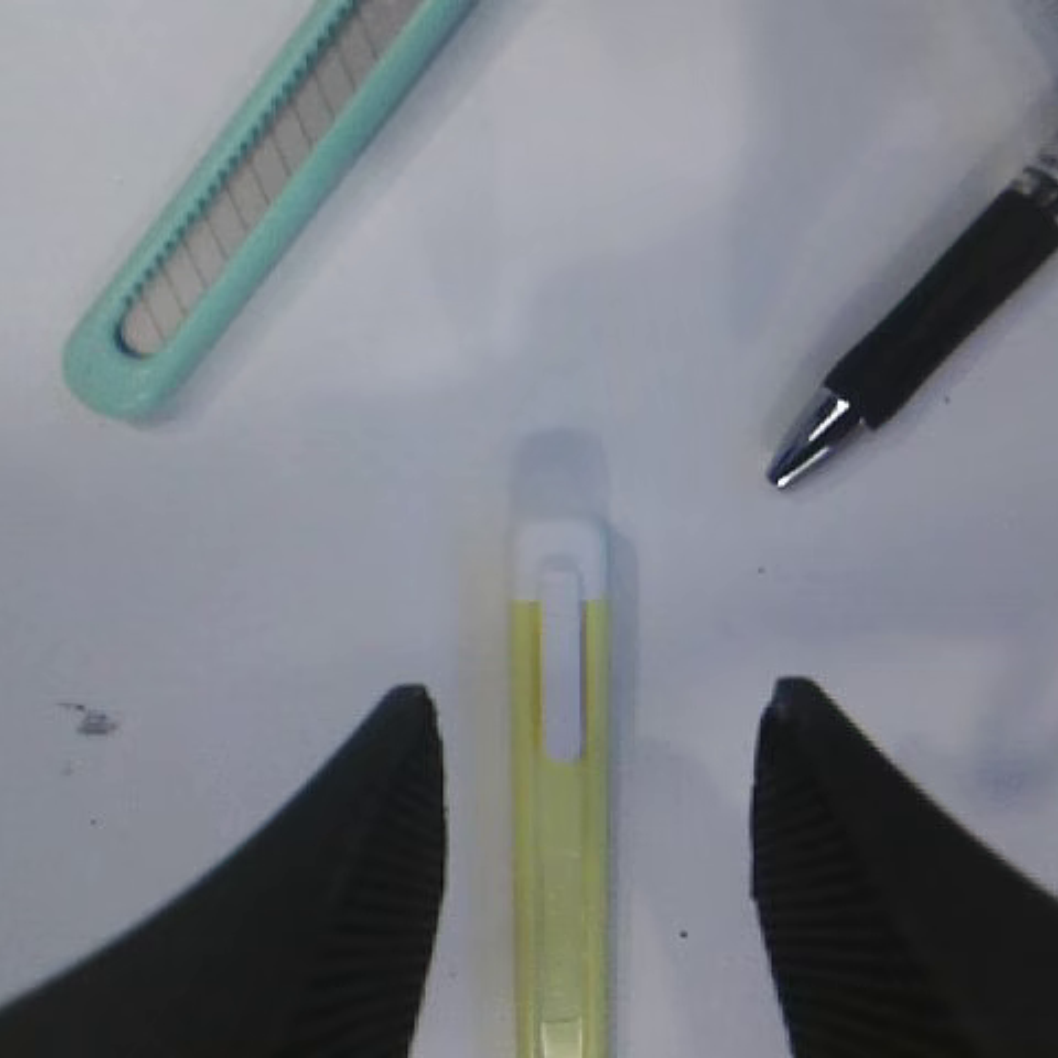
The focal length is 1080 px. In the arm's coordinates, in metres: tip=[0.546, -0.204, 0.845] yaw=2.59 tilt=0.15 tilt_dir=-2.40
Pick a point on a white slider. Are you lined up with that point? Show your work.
White slider: pixel (563, 684)
Going straight down, the gripper lands at: (577, 584)
Gap right in the image ≈ -0.002 m
Gap up in the image ≈ -0.015 m
Image right, in the arm's axes = (cos(yaw), sin(yaw)) = (cos(2.59), sin(2.59)) = (-0.852, 0.524)
Image up, in the arm's axes = (-sin(yaw), cos(yaw)) = (-0.524, -0.852)
Move = gap right * image right + gap up * image up = -0.002 * (-0.852, 0.524) + (-0.015) * (-0.524, -0.852) = (0.010, 0.012) m
New position = tip + move = (0.546, -0.204) + (0.010, 0.012) = (0.556, -0.192) m
Length of the move = sqrt(0.010^2 + 0.012^2) = 0.016 m
Lined up (within 0.02 m)? 0.016 < 0.02, so yes
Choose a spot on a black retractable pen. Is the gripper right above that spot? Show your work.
Black retractable pen: pixel (944, 320)
Going straight down, the gripper lands at: (577, 584)
Gap right in the image ≈ 0.055 m
Gap up in the image ≈ 0.037 m
Image right, in the arm's axes = (cos(yaw), sin(yaw)) = (cos(2.59), sin(2.59)) = (-0.852, 0.524)
Image up, in the arm's axes = (-sin(yaw), cos(yaw)) = (-0.524, -0.852)
Move = gap right * image right + gap up * image up = 0.055 * (-0.852, 0.524) + 0.037 * (-0.524, -0.852) = (-0.066, -0.003) m
New position = tip + move = (0.546, -0.204) + (-0.066, -0.003) = (0.480, -0.207) m
Length of the move = sqrt((-0.066)^2 + (-0.003)^2) = 0.066 m
Lined up (within 0.02 m)? 0.066 >= 0.02, so no
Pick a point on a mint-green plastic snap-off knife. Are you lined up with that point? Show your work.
Mint-green plastic snap-off knife: pixel (258, 188)
Going straight down, the gripper lands at: (577, 584)
Gap right in the image ≈ -0.043 m
Gap up in the image ≈ 0.055 m
Image right, in the arm's axes = (cos(yaw), sin(yaw)) = (cos(2.59), sin(2.59)) = (-0.852, 0.524)
Image up, in the arm's axes = (-sin(yaw), cos(yaw)) = (-0.524, -0.852)
Move = gap right * image right + gap up * image up = -0.043 * (-0.852, 0.524) + 0.055 * (-0.524, -0.852) = (0.008, -0.069) m
New position = tip + move = (0.546, -0.204) + (0.008, -0.069) = (0.554, -0.273) m
Length of the move = sqrt(0.008^2 + (-0.069)^2) = 0.069 m
Lined up (within 0.02 m)? 0.069 >= 0.02, so no
